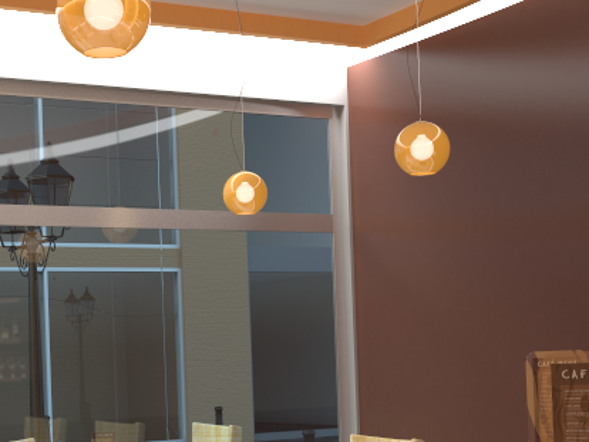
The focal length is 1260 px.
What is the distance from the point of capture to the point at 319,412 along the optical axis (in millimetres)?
9823

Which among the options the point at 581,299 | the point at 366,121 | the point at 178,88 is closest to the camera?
the point at 581,299

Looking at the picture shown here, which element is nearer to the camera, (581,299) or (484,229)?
(581,299)

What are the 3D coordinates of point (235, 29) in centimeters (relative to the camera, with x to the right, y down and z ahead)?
(-43, -136, 914)

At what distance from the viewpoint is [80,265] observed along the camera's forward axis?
881 cm

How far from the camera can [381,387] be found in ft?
31.9

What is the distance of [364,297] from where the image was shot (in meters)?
9.93

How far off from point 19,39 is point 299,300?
293 centimetres

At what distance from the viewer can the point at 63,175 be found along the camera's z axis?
347 inches

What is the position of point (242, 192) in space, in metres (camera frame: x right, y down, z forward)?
(-0.34, -0.19, 8.39)

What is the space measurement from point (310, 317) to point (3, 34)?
10.5ft

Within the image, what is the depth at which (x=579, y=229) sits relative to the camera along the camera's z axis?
8.07 metres

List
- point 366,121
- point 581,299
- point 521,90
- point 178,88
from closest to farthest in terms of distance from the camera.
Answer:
point 581,299 → point 521,90 → point 178,88 → point 366,121

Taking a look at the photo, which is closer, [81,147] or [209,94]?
[81,147]

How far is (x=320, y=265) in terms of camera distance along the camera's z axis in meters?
9.98

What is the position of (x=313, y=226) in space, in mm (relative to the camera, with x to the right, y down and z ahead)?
(145, 48, 9976)

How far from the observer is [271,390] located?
9.59 metres

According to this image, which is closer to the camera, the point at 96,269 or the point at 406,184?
the point at 96,269

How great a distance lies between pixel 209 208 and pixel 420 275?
1.62 m

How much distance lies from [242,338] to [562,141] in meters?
2.77

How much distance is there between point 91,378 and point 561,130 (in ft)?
11.6

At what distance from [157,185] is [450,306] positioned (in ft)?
7.47

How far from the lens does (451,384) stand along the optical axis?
9062 millimetres
